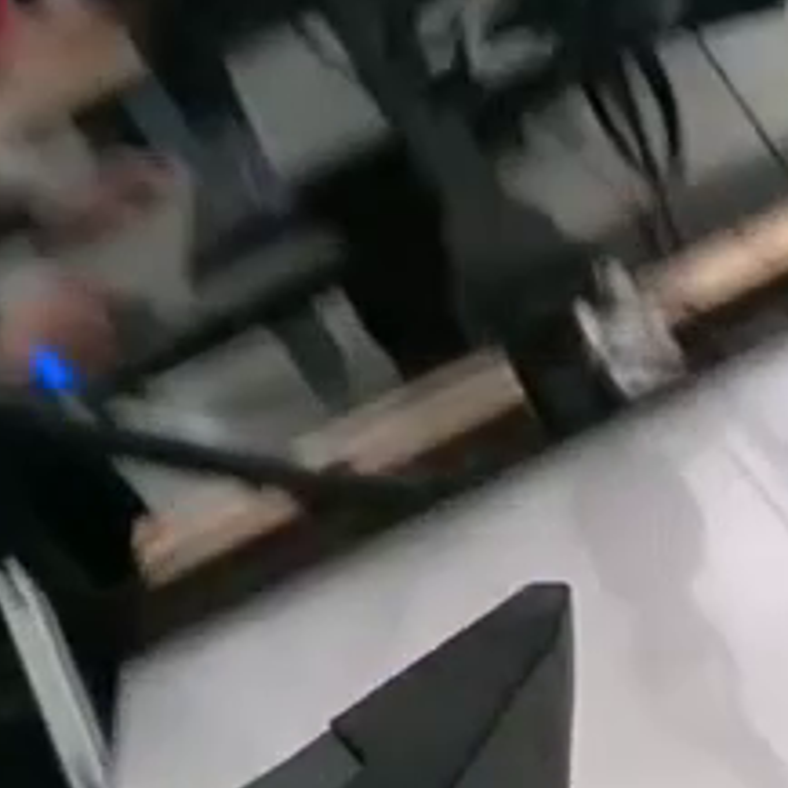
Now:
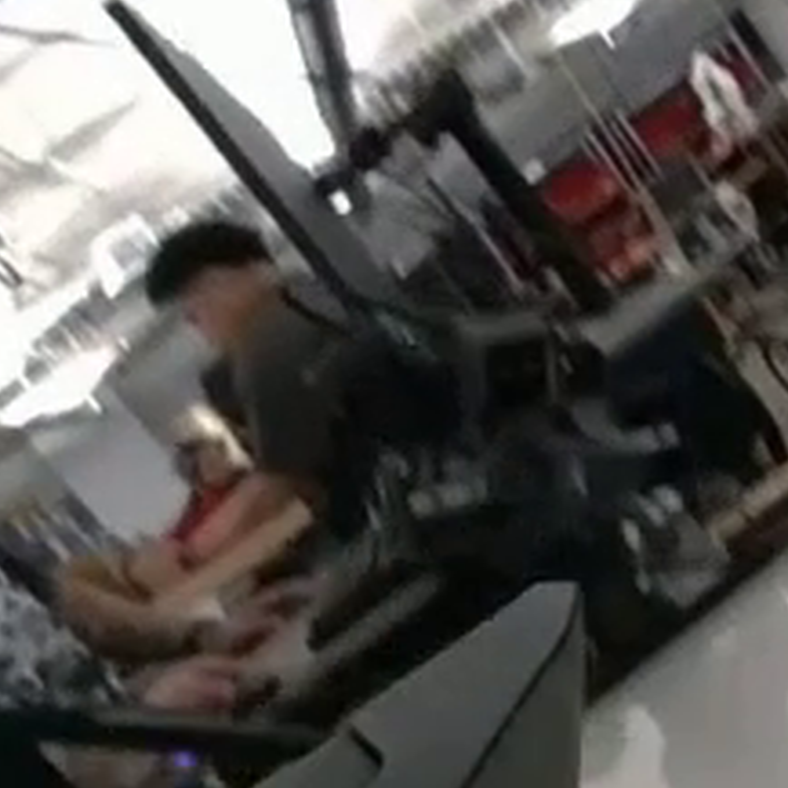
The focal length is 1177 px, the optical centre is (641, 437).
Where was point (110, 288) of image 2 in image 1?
out of view
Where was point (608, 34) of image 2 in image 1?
out of view
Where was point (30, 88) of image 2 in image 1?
out of view
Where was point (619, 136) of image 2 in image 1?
out of view
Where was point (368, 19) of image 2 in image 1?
out of view
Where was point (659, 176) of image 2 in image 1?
out of view
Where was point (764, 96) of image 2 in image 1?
out of view
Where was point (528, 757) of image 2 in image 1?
on the gripper
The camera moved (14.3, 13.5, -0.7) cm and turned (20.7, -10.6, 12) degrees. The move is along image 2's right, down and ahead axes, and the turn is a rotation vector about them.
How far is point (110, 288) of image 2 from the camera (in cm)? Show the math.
In image 1: out of view, so can't triangulate
Depth by eye: about 420.9 cm
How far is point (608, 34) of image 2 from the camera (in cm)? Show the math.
In image 1: out of view, so can't triangulate
Depth by eye: about 453.3 cm
